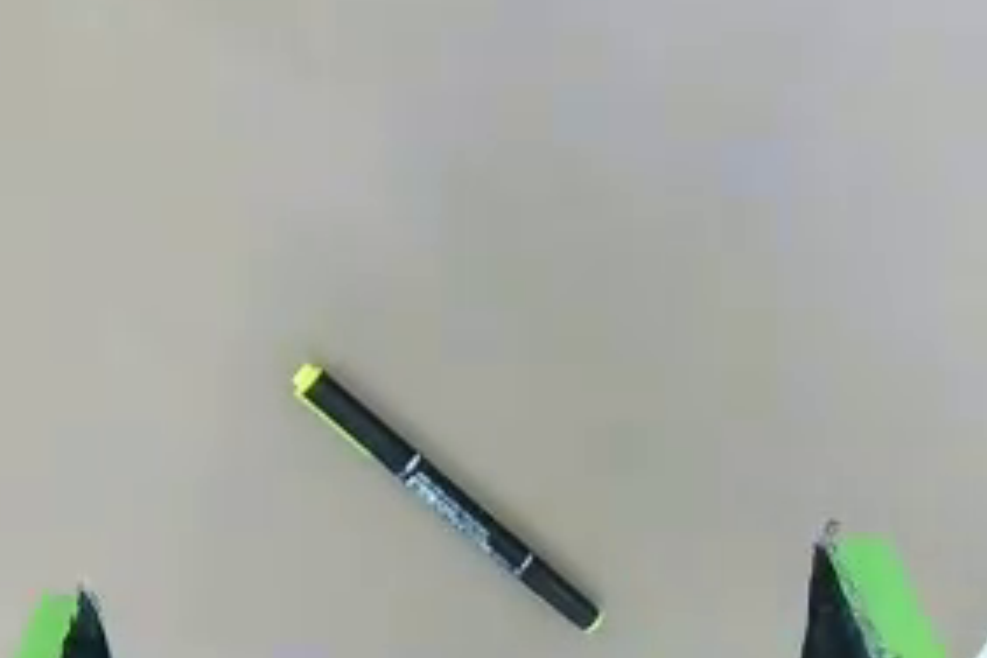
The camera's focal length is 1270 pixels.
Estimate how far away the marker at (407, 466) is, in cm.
43.7
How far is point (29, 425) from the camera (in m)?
0.438
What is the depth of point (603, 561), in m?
0.417
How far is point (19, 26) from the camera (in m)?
0.417
